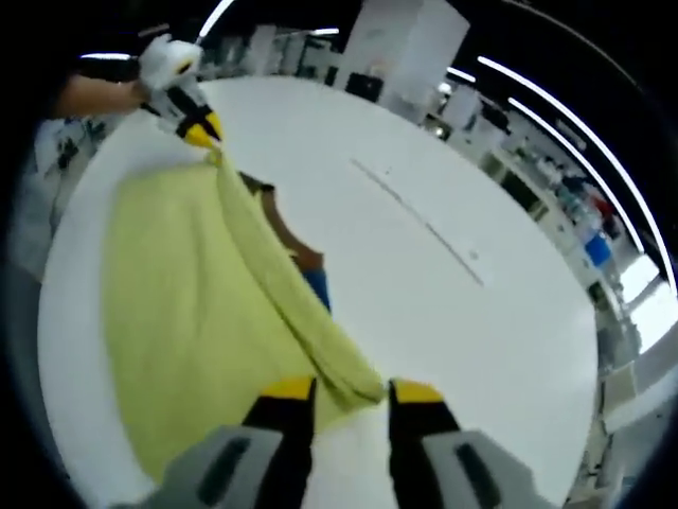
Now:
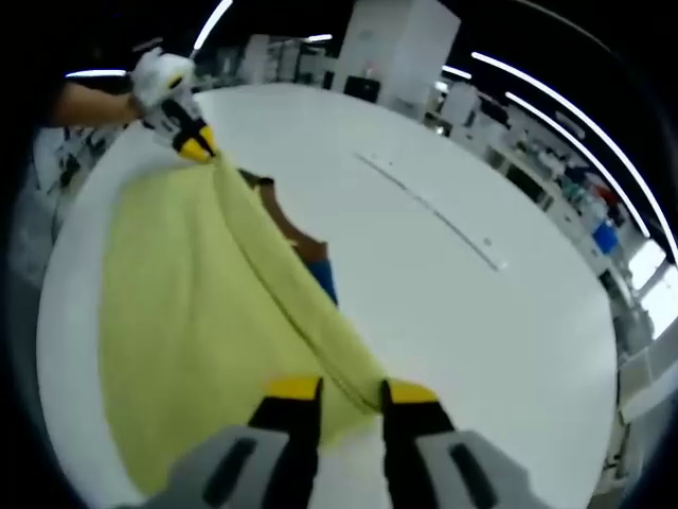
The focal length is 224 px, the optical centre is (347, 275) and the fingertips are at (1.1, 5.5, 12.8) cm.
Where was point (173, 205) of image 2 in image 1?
[175, 205]
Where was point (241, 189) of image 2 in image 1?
[242, 194]
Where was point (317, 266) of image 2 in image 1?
[313, 277]
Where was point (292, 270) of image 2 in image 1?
[291, 279]
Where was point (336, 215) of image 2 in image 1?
[332, 225]
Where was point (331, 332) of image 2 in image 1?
[327, 339]
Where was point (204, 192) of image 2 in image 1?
[207, 194]
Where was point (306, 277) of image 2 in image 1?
[304, 286]
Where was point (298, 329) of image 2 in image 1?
[295, 334]
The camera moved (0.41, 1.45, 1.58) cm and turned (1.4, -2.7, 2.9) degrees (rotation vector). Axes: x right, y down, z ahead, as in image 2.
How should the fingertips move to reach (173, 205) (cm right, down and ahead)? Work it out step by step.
Same point in image 1: (175, 205)
Lens distortion: too large to triangulate
Estimated depth ~ 17.9 cm
Right of the camera ~ -19.0 cm
Down from the camera ~ -7.7 cm
From the fingertips = (right, down, depth) - fingertips = (-19.0, -7.7, 17.9) - (1.1, 5.5, 12.8) = (-20.1, -13.2, 5.1) cm
Between the fingers? no
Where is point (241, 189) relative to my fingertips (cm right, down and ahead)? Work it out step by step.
Same point in image 1: (242, 194)
Lens distortion: too large to triangulate
Estimated depth ~ 19.7 cm
Right of the camera ~ -10.9 cm
Down from the camera ~ -8.9 cm
From the fingertips = (right, down, depth) - fingertips = (-10.9, -8.9, 19.7) - (1.1, 5.5, 12.8) = (-12.0, -14.4, 6.9) cm
Between the fingers? no
